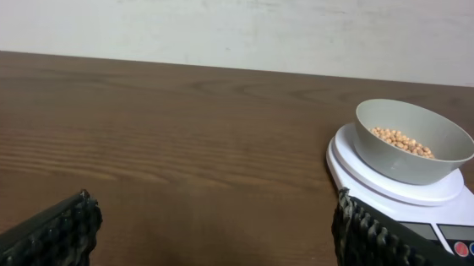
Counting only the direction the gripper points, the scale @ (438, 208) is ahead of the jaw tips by 14.3 centimeters.
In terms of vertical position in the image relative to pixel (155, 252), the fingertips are further up.
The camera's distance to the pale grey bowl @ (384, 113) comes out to 35.7 centimeters.
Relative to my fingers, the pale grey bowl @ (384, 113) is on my right.
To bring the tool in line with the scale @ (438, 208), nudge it right.
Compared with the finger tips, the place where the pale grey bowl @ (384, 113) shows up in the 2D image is higher.
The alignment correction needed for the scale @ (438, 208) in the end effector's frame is 23.1 centimeters to the right and 14.2 centimeters down.
